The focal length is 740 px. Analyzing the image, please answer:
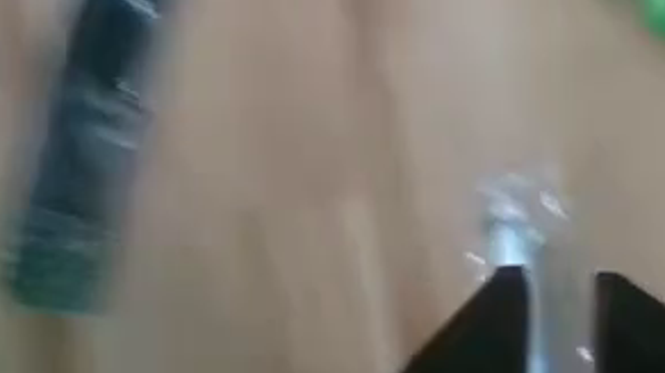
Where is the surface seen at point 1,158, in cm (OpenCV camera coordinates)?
(-9.5, -0.8, 24.1)

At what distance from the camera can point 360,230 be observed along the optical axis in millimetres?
217

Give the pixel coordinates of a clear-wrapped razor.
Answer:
[531,264]

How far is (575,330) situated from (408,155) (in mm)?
70

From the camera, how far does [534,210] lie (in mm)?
207

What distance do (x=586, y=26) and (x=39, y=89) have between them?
0.534 feet

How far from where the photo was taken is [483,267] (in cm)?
20.8

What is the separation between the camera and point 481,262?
0.683ft

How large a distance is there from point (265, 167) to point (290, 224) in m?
0.018

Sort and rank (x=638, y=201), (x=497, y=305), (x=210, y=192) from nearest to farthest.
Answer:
(x=497, y=305) → (x=638, y=201) → (x=210, y=192)

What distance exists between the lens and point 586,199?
0.204 meters

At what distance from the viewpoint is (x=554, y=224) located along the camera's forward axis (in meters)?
0.205

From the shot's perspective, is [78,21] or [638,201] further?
[78,21]

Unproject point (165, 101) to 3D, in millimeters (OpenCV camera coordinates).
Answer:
(-48, -25, 232)

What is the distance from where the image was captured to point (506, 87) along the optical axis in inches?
8.32

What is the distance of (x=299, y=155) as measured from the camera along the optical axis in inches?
8.75

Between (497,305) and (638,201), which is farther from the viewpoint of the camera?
(638,201)

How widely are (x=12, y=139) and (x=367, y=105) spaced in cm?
10.5
